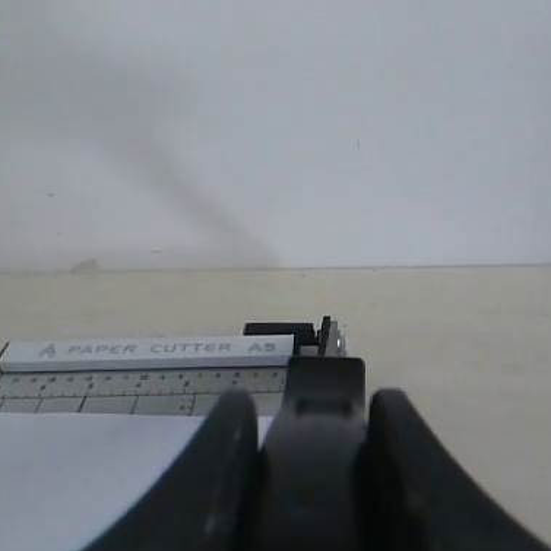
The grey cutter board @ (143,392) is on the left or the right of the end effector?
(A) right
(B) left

B

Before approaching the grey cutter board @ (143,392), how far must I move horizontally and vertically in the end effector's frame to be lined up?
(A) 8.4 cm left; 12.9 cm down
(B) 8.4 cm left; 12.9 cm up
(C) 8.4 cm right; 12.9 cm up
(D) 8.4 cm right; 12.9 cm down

A

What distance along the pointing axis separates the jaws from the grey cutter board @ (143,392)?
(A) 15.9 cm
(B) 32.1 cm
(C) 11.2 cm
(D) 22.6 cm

D

